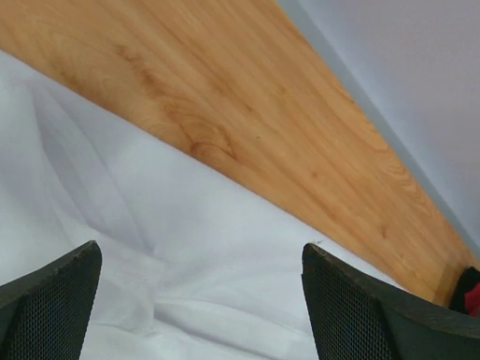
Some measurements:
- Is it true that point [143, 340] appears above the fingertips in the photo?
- no
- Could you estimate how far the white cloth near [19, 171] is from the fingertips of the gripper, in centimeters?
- 14 centimeters
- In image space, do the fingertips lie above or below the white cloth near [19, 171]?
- below
